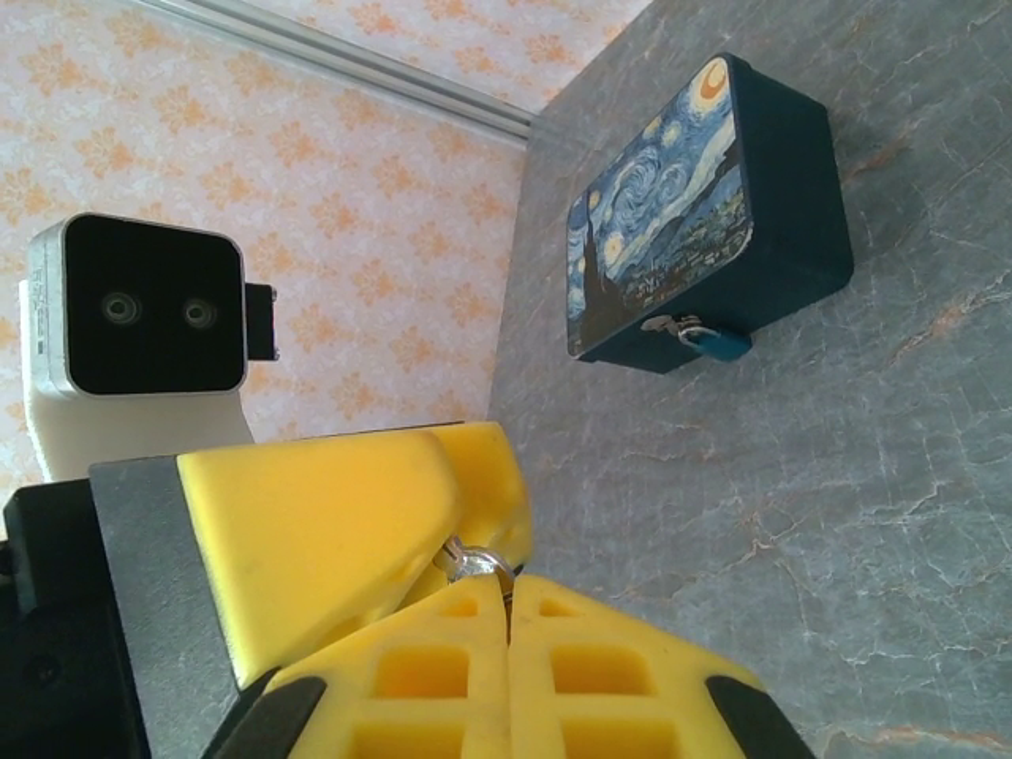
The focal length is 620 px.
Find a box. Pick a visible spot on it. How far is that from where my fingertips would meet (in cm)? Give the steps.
Where the fingertips would meet: pixel (515, 606), depth ≈ 9.3 cm
Box: pixel (715, 222), depth ≈ 31.3 cm
Ahead = object depth - fingertip depth = 31.3 - 9.3 = 22.0 cm
Right of the fingertips ≈ 10.3 cm
Down from the fingertips ≈ -11.2 cm
Total distance = sqrt(ahead^2 + right^2 + down^2) = sqrt(22.0^2 + 10.3^2 + (-11.2)^2) = 26.7 cm
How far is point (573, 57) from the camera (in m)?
0.707
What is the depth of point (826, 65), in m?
0.362
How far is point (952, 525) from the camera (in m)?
0.255
